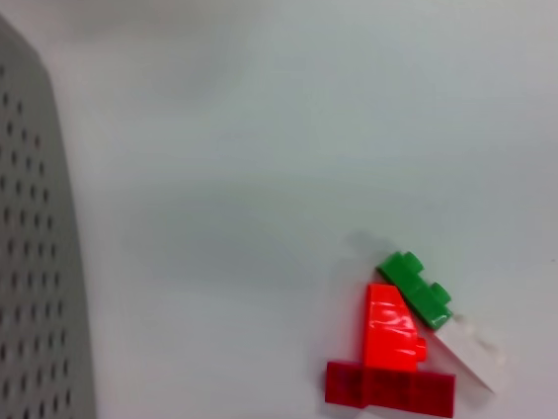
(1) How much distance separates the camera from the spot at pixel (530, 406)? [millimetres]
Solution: around 234 millimetres
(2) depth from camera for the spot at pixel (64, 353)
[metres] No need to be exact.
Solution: around 0.21 metres
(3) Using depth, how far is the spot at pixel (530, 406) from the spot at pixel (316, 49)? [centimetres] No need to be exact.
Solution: around 17 centimetres
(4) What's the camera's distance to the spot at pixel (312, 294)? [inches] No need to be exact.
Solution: around 10 inches
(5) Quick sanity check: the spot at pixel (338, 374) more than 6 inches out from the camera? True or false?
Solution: true
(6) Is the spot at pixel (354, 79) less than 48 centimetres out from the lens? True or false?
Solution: true
